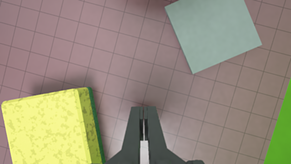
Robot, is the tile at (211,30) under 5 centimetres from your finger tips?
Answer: No.
